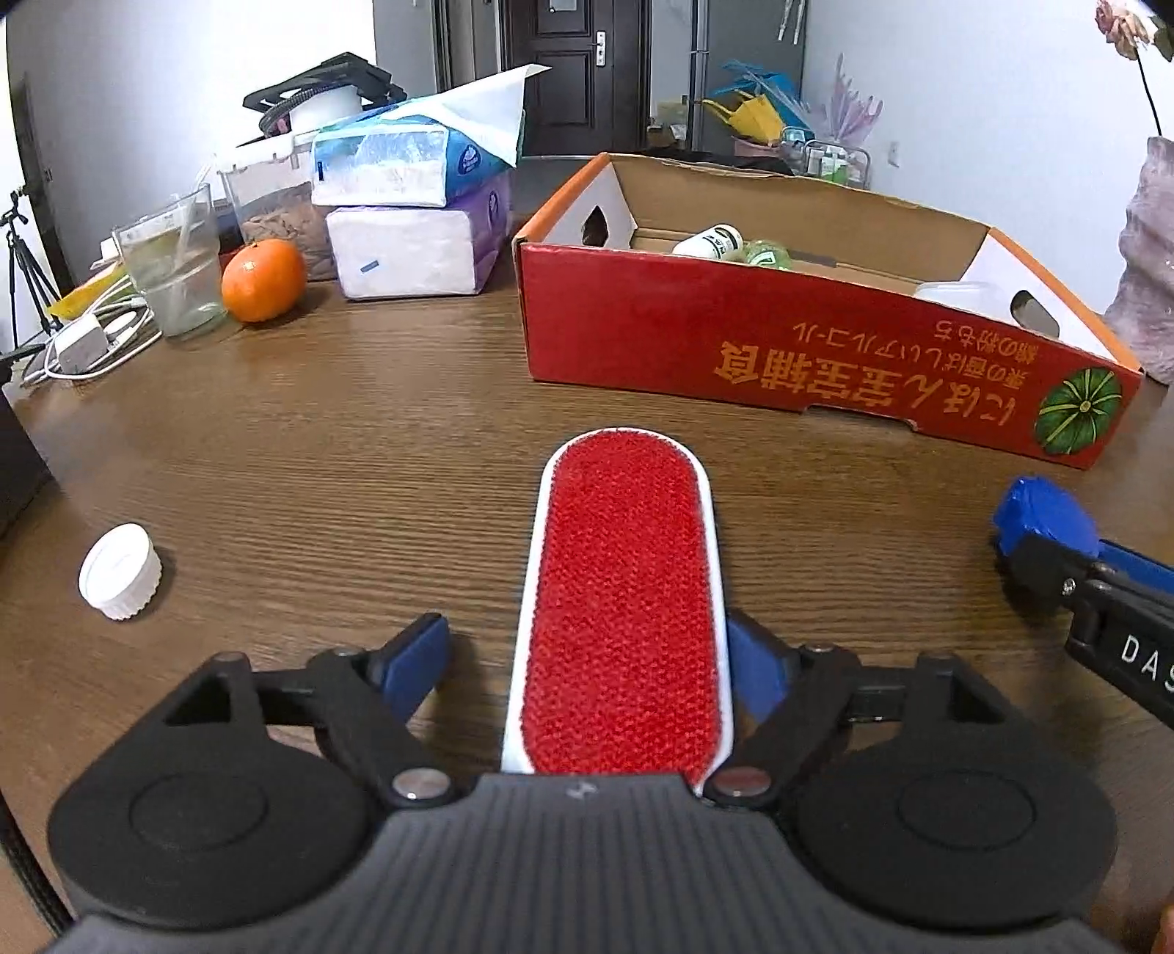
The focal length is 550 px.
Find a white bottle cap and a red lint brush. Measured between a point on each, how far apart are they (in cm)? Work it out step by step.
White bottle cap: pixel (119, 571), depth ≈ 15.6 cm
Red lint brush: pixel (624, 610), depth ≈ 13.7 cm
Gap across the image ≈ 19.3 cm
Depth gap = 15.6 - 13.7 = 1.9 cm
Total distance = sqrt(gap across the image^2 + depth gap^2) = sqrt(19.3^2 + 1.9^2) = 19.4 cm
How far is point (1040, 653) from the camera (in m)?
0.145
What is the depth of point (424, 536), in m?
0.192
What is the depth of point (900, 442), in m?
0.227
